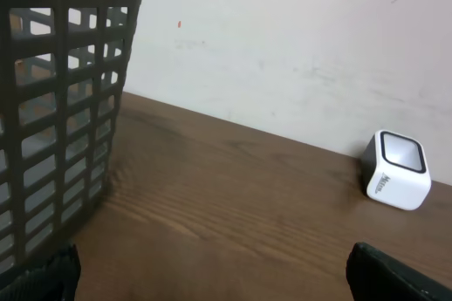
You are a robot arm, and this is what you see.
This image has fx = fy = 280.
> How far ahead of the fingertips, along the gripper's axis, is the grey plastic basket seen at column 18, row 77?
That'd be 77 mm.
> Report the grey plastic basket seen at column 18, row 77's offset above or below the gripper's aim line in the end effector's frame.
Shift 46 mm up.
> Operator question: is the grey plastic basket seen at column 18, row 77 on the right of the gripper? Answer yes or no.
No
